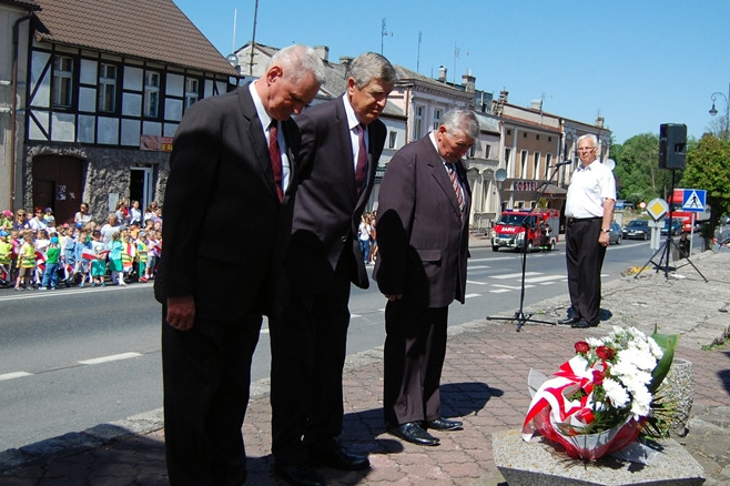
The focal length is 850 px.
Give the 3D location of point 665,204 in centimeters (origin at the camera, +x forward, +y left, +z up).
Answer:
(2319, -836, 107)

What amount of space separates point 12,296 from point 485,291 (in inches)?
335

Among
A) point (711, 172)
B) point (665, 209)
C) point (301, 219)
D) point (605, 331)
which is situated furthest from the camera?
point (711, 172)

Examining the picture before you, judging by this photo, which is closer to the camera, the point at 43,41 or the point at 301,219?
the point at 301,219

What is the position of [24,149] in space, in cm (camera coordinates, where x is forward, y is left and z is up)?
(2395, 945, 262)

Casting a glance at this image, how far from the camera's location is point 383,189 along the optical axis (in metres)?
5.15

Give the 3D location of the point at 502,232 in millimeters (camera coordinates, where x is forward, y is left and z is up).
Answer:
(37016, -6044, 470)

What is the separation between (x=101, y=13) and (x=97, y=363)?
2184 centimetres

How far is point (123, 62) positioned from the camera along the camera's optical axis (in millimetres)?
26959

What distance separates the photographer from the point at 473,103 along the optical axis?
5764cm

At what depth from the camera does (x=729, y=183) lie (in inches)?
2066

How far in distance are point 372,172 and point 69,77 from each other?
22.9 meters

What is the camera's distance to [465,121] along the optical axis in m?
5.08

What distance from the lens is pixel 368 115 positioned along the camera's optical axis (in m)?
4.46

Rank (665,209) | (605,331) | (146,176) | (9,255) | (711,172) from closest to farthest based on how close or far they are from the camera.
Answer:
(605,331) < (9,255) < (665,209) < (146,176) < (711,172)

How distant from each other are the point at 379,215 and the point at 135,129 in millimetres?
23877

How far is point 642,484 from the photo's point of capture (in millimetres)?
3395

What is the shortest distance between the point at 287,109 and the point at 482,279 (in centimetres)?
1660

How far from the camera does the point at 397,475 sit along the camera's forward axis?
4343 mm

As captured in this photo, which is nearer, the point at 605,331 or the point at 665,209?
the point at 605,331

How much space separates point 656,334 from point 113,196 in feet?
81.3

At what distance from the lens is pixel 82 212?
20.8m

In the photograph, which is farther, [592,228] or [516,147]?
[516,147]
